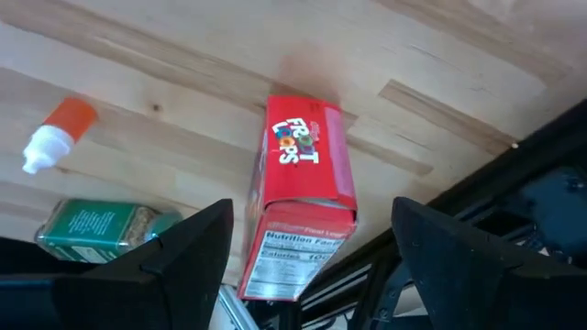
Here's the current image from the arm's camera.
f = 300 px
Which direction in the image, down or up, should the orange-capped bottle be moved toward the red cereal box seen at column 303, row 201?
Answer:
Down.
The red cereal box seen at column 303, row 201 is the target. Does the green-capped spice jar need to go farther from the camera or closer to it to reach it? Answer with one word.
Answer:
Closer.
Could you check if the green-capped spice jar is to the left or right of the red cereal box seen at column 303, row 201 in this image?
Answer:
Left.
Suppose the green-capped spice jar doesn't move. Would the orange-capped bottle have to travel farther from the camera or closer to the camera to reach it?
Answer:
Farther.
left or right: which way must the orange-capped bottle shift to be centred horizontally in the frame?
Answer:
Right.
If the robot picked up the orange-capped bottle and carried it over to the green-capped spice jar, would it move up or down in the image?
Answer:
Down.
